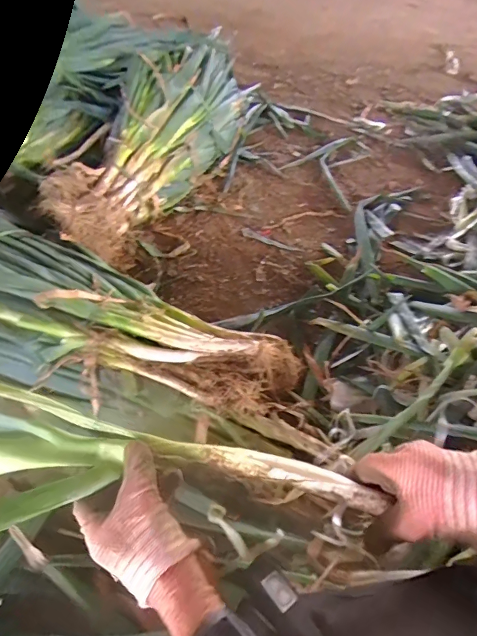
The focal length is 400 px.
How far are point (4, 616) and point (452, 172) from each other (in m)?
1.509

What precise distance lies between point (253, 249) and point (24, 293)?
56.5cm

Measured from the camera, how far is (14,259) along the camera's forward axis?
795 millimetres

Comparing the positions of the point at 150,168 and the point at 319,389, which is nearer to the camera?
the point at 319,389

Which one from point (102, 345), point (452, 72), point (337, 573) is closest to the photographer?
point (337, 573)

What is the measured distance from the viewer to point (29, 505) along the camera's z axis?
0.314 meters

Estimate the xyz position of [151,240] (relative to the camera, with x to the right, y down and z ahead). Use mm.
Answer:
(-233, -206, 1055)

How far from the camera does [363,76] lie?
5.514ft

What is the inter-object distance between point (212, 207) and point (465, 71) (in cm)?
148.2

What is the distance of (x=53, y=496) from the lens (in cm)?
32.4

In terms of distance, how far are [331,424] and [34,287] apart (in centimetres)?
60.1

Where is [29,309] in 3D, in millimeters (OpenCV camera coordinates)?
(-393, -16, 744)

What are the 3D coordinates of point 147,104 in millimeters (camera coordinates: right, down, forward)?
(-243, -569, 1052)

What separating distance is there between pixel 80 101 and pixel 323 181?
0.753 meters

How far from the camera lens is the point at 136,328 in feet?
2.441

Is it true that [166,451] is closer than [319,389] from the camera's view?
Yes

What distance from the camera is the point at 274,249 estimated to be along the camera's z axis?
3.482 ft

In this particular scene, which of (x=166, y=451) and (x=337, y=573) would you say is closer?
(x=166, y=451)

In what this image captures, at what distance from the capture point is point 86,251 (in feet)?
2.920

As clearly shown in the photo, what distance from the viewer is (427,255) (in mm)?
1046

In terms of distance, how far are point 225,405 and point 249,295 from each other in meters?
0.345

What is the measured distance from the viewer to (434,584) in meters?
0.320

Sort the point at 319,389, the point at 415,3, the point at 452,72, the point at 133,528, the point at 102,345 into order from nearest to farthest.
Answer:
the point at 133,528, the point at 102,345, the point at 319,389, the point at 452,72, the point at 415,3
